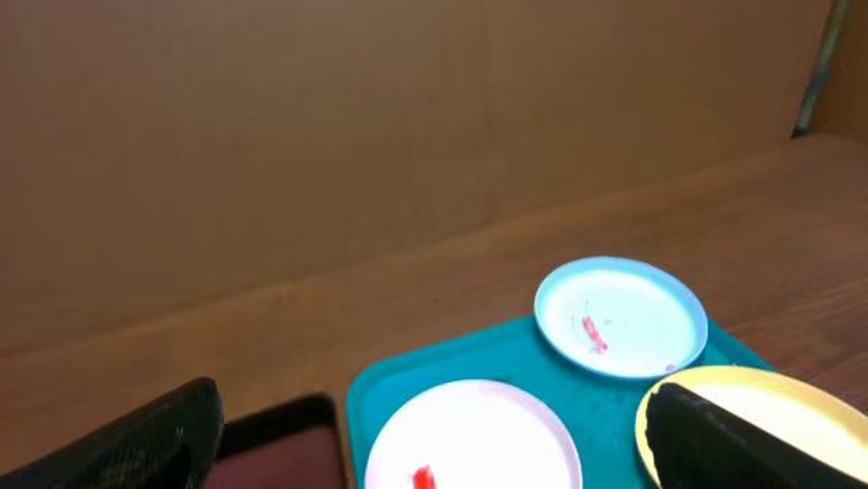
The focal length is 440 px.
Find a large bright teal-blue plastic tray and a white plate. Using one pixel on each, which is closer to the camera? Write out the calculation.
Large bright teal-blue plastic tray: at (505, 353), depth: about 51.8 cm
White plate: at (475, 429), depth: about 43.3 cm
Depths: 43.3 < 51.8
Answer: white plate
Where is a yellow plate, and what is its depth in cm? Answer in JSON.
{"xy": [806, 416], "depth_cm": 38.8}
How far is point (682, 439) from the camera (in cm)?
8.3
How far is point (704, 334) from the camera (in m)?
0.472
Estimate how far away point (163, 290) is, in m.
0.689
